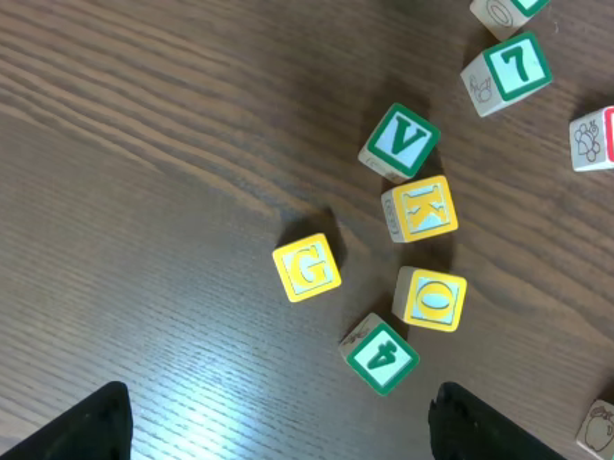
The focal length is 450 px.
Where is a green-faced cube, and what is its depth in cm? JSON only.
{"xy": [380, 355], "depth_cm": 24.1}
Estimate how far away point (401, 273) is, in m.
0.26
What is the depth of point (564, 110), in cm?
26.6
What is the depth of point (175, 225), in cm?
27.2
